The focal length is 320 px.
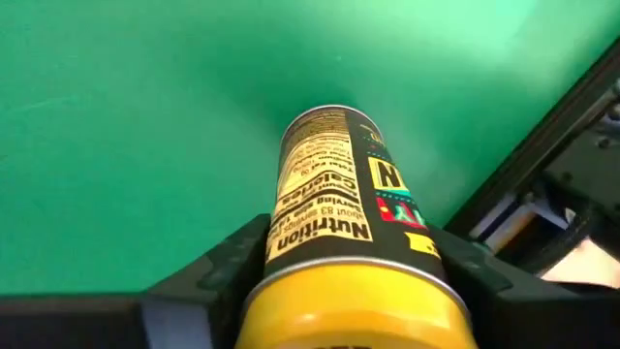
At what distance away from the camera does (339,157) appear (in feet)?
0.331

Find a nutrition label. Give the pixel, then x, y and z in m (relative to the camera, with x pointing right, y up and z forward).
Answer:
(322, 202), at (0.004, -0.007, 0.081)

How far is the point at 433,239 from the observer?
8.3 cm

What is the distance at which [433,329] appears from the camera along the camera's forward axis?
5.6cm

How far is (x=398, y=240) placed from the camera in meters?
0.071

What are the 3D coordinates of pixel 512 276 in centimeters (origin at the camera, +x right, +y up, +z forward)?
(4.2, -2.1, 6.4)

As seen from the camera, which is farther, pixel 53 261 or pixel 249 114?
pixel 53 261

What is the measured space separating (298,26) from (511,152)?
0.452 feet

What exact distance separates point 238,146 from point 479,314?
0.450 feet

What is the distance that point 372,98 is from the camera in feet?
0.533

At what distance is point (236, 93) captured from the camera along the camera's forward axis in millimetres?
158

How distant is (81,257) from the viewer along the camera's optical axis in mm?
203

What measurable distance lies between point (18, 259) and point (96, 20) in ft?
0.543

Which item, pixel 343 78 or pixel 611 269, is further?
pixel 611 269

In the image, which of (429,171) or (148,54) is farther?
(429,171)

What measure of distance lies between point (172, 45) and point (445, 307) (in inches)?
5.92

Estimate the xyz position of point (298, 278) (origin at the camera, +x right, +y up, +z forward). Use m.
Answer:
(-0.002, -0.021, 0.063)

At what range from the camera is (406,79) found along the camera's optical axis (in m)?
0.158
